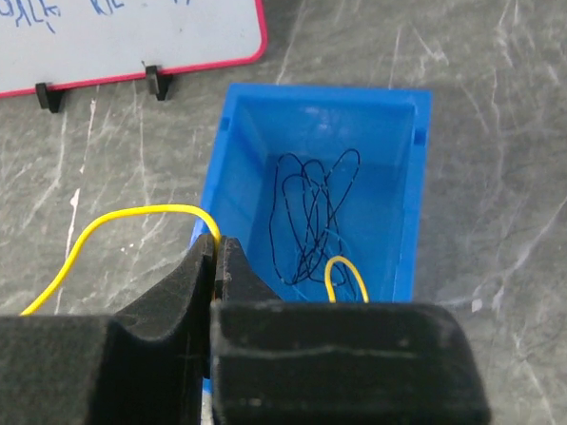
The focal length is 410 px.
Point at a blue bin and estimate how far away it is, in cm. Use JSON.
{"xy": [311, 194], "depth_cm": 39.8}
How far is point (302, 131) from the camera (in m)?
0.359
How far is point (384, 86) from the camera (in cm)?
41.9
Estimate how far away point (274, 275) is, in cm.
38.4
